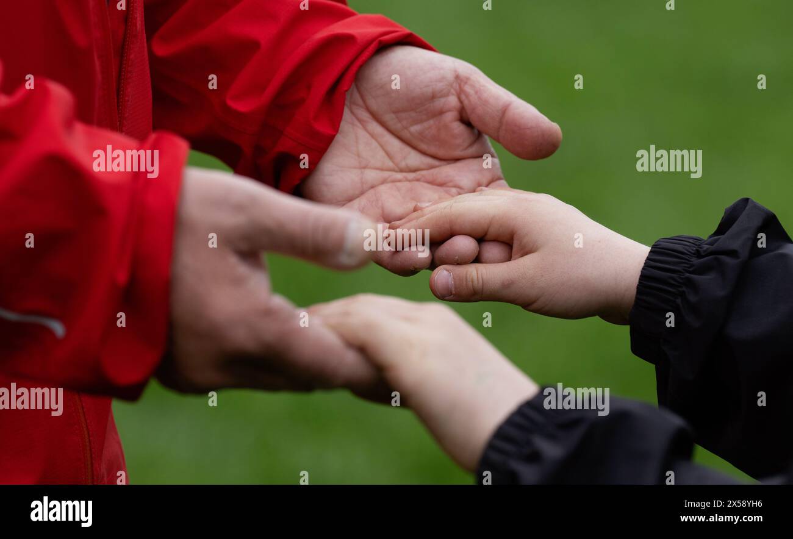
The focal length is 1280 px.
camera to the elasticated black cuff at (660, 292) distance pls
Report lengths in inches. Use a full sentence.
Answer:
Along the camera's viewing axis, the elasticated black cuff at (660, 292) is 25.6 inches out.
